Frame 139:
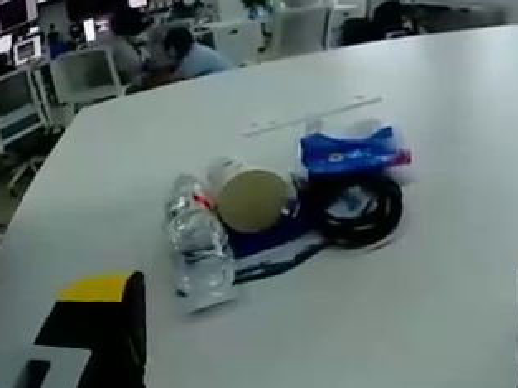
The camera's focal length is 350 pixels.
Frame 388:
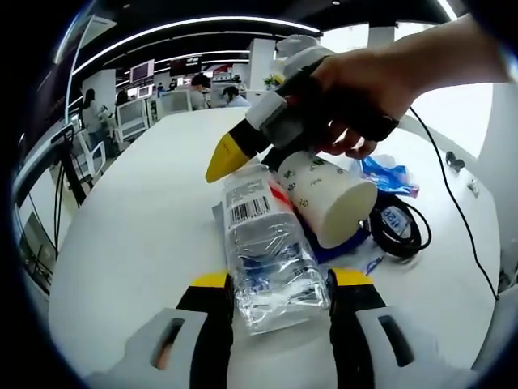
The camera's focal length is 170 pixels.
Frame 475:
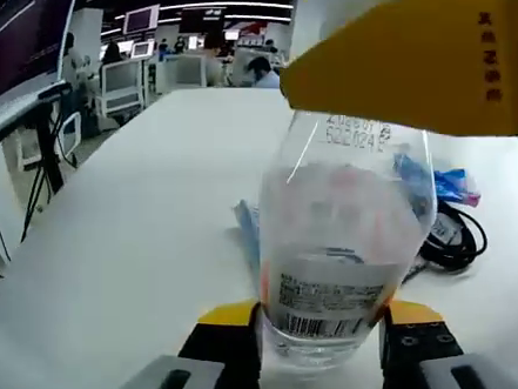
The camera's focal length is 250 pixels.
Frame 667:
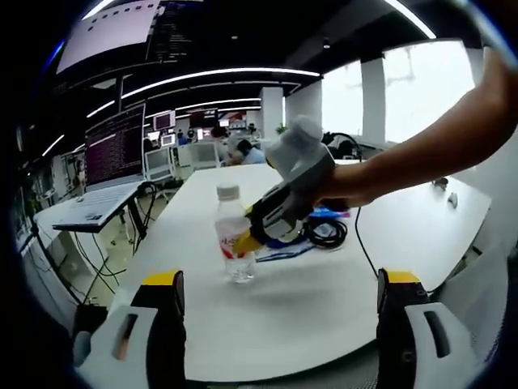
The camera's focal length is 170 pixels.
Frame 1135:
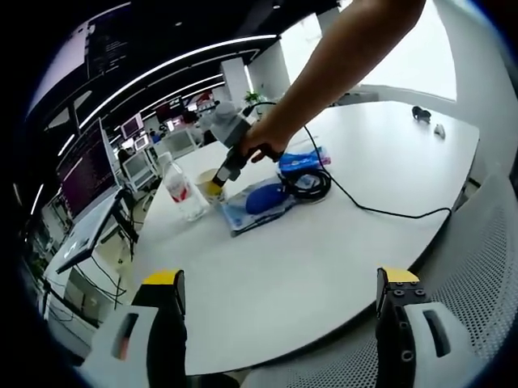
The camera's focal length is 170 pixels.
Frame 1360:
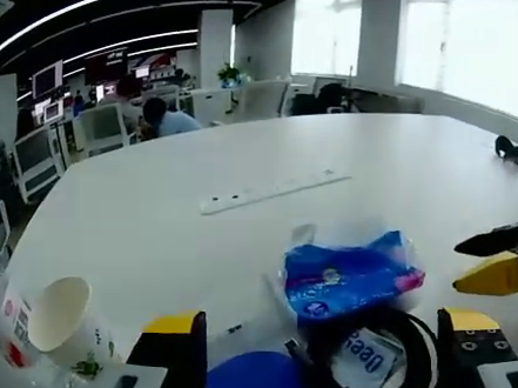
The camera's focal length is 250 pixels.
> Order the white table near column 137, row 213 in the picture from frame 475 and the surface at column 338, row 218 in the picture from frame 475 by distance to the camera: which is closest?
the surface at column 338, row 218 in the picture from frame 475
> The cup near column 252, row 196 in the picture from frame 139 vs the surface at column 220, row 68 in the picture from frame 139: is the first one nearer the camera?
yes
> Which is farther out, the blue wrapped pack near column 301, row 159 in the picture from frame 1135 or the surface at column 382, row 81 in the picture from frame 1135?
the surface at column 382, row 81 in the picture from frame 1135
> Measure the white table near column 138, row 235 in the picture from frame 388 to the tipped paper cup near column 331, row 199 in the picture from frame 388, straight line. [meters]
0.204m
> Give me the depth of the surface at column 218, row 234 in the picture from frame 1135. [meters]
0.336m
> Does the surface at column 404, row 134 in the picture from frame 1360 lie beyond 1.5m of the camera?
no
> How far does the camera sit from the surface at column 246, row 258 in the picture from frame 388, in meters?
0.096m
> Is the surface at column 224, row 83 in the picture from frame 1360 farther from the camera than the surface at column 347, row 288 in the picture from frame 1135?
yes
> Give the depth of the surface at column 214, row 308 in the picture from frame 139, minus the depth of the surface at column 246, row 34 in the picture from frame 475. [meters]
-4.672m
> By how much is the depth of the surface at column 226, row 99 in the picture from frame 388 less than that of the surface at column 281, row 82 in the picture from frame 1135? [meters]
2.149m
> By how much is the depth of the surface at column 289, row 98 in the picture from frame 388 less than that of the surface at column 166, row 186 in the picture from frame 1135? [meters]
0.199m
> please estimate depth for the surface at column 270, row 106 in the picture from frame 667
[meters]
5.164m
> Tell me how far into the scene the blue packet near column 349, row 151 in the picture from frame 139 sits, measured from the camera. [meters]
0.425m
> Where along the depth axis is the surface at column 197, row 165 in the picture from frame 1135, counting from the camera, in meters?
0.756m
